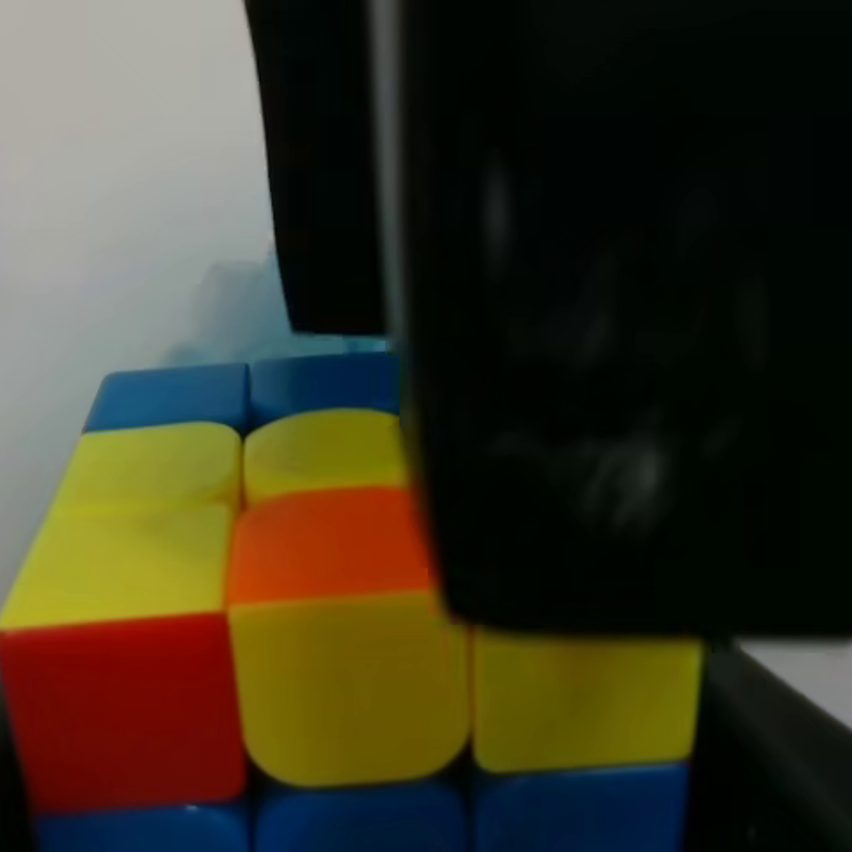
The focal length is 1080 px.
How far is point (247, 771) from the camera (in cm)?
8.4
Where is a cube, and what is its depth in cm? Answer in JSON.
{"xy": [352, 655], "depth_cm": 7.9}
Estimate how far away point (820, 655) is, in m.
0.313
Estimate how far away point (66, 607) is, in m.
0.080
